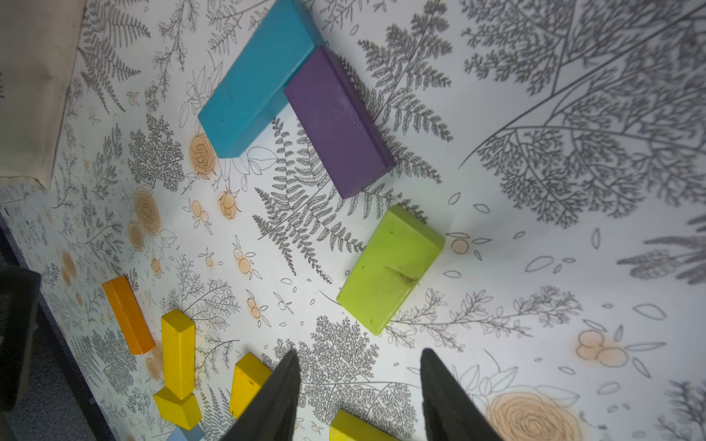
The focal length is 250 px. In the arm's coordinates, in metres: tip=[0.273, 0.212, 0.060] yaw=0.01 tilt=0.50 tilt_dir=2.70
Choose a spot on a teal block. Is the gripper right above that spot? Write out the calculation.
Teal block: at (259, 83)
Spot straight below the gripper: (389, 310)
Gap right in the picture: about -0.075 m
Gap up in the picture: about 0.106 m
Picture right, in the arm's axes = (cos(yaw), sin(yaw)) = (cos(0.01), sin(0.01)) = (1.000, 0.010)
Picture up, in the arm's axes = (-sin(yaw), cos(yaw)) = (-0.010, 1.000)
Move = gap right * picture right + gap up * picture up = -0.075 * (1.000, 0.010) + 0.106 * (-0.010, 1.000) = (-0.076, 0.105) m
Goal = tip + move = (0.273, 0.212) + (-0.076, 0.105) = (0.197, 0.317) m
Distance to move = sqrt((-0.076)^2 + 0.105^2) = 0.130 m
Lined up (within 0.02 m)? 0.130 >= 0.02, so no
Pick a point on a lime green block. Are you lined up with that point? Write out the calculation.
Lime green block: at (390, 267)
Spot straight below the gripper: (389, 310)
Gap right in the picture: about -0.001 m
Gap up in the picture: about 0.023 m
Picture right, in the arm's axes = (cos(yaw), sin(yaw)) = (cos(0.01), sin(0.01)) = (1.000, 0.010)
Picture up, in the arm's axes = (-sin(yaw), cos(yaw)) = (-0.010, 1.000)
Move = gap right * picture right + gap up * picture up = -0.001 * (1.000, 0.010) + 0.023 * (-0.010, 1.000) = (-0.001, 0.023) m
Goal = tip + move = (0.273, 0.212) + (-0.001, 0.023) = (0.272, 0.235) m
Distance to move = sqrt((-0.001)^2 + 0.023^2) = 0.023 m
Lined up (within 0.02 m)? 0.023 >= 0.02, so no
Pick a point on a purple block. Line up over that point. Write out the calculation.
Purple block: at (335, 122)
Spot straight below the gripper: (389, 310)
Gap right in the picture: about -0.029 m
Gap up in the picture: about 0.086 m
Picture right, in the arm's axes = (cos(yaw), sin(yaw)) = (cos(0.01), sin(0.01)) = (1.000, 0.010)
Picture up, in the arm's axes = (-sin(yaw), cos(yaw)) = (-0.010, 1.000)
Move = gap right * picture right + gap up * picture up = -0.029 * (1.000, 0.010) + 0.086 * (-0.010, 1.000) = (-0.030, 0.086) m
Goal = tip + move = (0.273, 0.212) + (-0.030, 0.086) = (0.243, 0.298) m
Distance to move = sqrt((-0.030)^2 + 0.086^2) = 0.091 m
Lined up already (within 0.02 m)? 0.091 >= 0.02, so no
